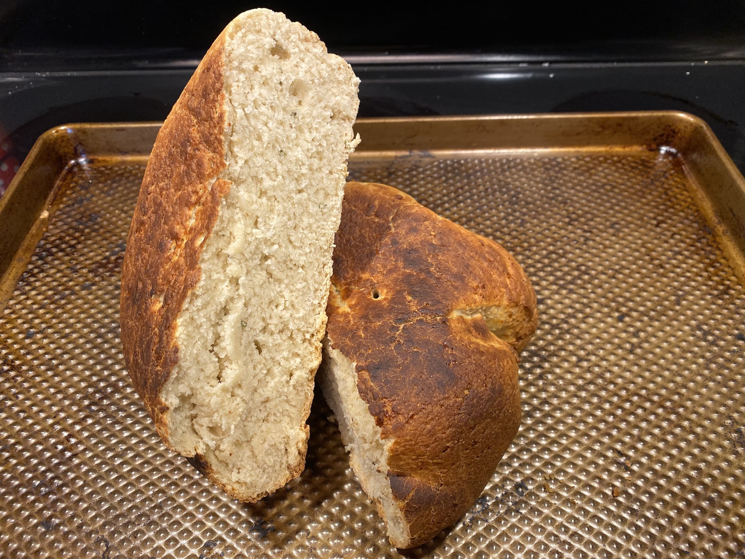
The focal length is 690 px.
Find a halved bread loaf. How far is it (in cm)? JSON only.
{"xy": [240, 252], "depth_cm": 28.7}
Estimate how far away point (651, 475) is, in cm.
33.6
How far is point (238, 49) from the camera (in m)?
0.276
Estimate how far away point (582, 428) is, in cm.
35.5
